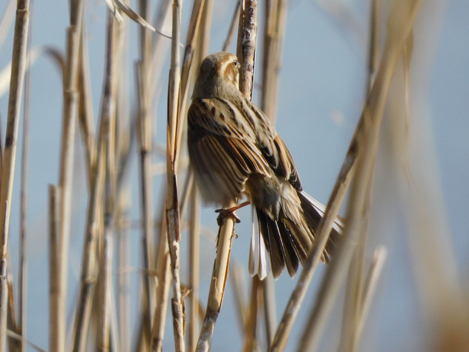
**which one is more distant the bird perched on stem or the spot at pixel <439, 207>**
bird perched on stem

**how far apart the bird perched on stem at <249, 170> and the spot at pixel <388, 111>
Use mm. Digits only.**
172

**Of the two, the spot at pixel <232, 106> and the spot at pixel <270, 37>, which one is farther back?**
spot at pixel <232, 106>

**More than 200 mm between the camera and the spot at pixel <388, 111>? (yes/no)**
Yes

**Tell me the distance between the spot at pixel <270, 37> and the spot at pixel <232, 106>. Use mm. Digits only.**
79

